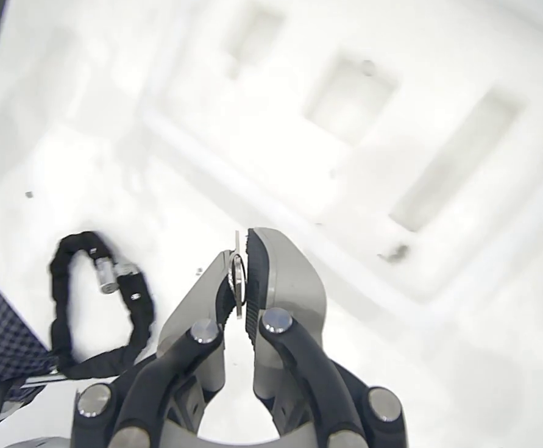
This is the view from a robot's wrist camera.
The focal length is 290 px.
The camera sees the key @ (236, 273) at a depth of 0.107 metres.
As for the spot at pixel (8, 55) and the spot at pixel (370, 217), the farther away is the spot at pixel (8, 55).
The Euclidean distance from the spot at pixel (108, 53) to the key @ (236, 273) measures 0.357 metres.
The spot at pixel (518, 386) is at a depth of 0.214 metres.
The photo places the spot at pixel (526, 63) at a depth of 0.181 metres.
Measured point to point, the spot at pixel (370, 217) and the spot at pixel (8, 55) are 0.552 metres apart.
